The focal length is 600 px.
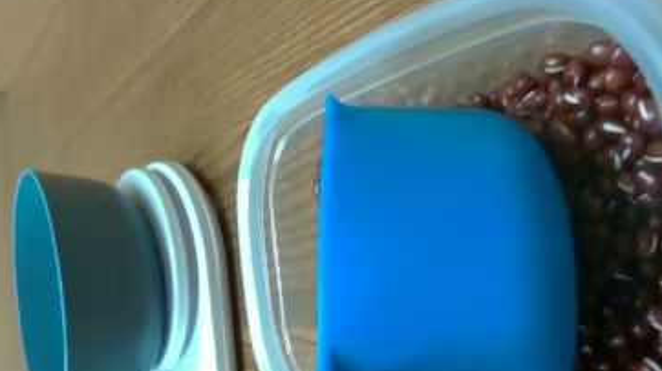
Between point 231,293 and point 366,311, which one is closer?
point 366,311

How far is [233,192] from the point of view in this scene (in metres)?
0.380

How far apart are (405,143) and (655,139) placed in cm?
5.5

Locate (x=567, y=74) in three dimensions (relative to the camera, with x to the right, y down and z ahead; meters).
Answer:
(0.056, -0.026, 0.142)

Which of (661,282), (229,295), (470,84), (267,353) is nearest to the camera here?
(661,282)

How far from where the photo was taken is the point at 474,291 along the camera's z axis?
108 mm

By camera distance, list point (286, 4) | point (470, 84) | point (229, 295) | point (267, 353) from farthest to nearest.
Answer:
point (229, 295) > point (286, 4) > point (267, 353) > point (470, 84)

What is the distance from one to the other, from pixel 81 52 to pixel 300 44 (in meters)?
0.440

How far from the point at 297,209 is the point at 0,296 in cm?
105.6

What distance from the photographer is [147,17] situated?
494 mm

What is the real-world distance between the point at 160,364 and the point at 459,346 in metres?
0.327

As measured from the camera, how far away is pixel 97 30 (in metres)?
0.609

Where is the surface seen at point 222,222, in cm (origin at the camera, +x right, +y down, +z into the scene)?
(-7.2, 2.5, 39.3)

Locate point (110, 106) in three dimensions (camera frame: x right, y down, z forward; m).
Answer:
(-0.212, -0.075, 0.577)

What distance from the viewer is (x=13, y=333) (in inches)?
42.45

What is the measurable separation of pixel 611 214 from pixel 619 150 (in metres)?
0.015

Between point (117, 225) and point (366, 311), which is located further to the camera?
point (117, 225)

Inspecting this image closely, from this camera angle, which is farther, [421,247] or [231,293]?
[231,293]

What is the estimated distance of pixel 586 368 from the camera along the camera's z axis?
13.9cm

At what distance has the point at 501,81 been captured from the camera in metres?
0.162

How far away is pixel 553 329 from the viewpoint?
11.0 cm

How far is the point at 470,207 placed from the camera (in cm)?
11.5

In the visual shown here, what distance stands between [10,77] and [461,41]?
104.3 centimetres
